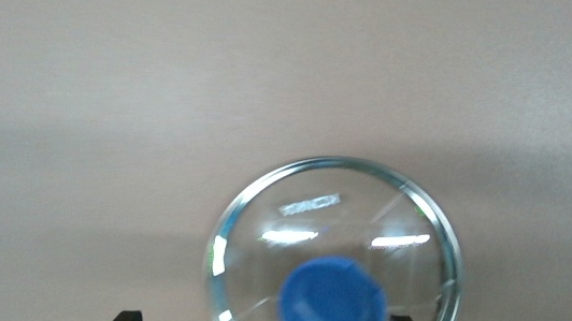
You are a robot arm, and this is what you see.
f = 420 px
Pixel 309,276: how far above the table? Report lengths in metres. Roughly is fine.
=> 0.06
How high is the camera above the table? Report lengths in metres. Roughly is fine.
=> 0.28
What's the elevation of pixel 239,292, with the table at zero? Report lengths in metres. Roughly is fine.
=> 0.00
